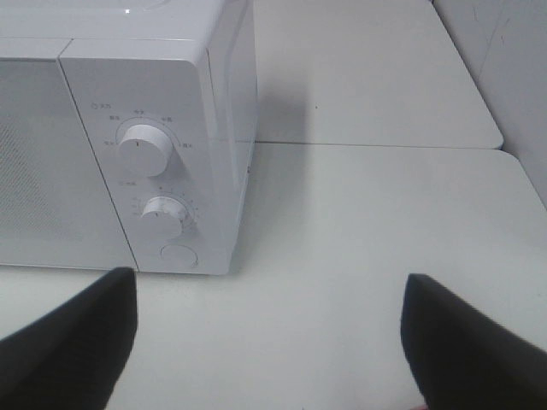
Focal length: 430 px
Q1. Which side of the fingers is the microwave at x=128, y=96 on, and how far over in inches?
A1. Left: 3.8 in

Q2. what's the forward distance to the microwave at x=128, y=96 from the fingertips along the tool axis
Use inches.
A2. 7.9 in

